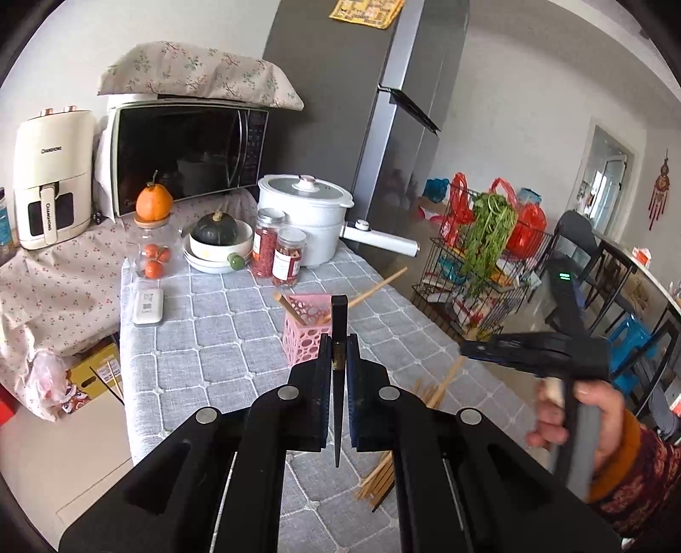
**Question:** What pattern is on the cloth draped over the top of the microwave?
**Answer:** A small floral print.

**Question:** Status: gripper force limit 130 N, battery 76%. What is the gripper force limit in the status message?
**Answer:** The gripper force limit is 130 N.

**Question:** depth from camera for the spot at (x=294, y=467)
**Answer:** 10 in

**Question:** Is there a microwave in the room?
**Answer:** Yes, there is.

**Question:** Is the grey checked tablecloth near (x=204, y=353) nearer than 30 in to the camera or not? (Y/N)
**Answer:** Y

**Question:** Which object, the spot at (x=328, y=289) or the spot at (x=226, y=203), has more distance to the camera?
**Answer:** The spot at (x=226, y=203)

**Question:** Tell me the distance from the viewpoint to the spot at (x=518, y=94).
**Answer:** 70 in

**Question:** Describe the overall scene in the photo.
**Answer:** A home kitchen or dining area has a cloth-covered table holding a white pot, jars, bowls and a pink holder, with a microwave and a tall grey fridge behind it. A black gripper reaches in from the bottom, holding a dark, thin object. On the right, a person's hand holds another black device near a wire rack of greens and bags.

